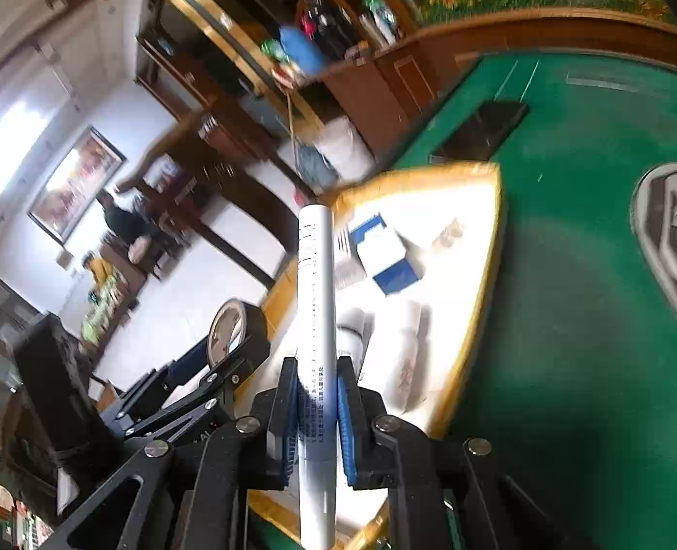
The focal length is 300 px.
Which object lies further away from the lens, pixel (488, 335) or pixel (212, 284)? pixel (212, 284)
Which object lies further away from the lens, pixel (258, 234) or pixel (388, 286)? pixel (258, 234)
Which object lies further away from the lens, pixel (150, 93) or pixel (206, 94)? pixel (150, 93)
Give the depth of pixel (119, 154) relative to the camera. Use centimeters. 348 centimeters
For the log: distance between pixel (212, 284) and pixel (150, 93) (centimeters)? 363 centimeters
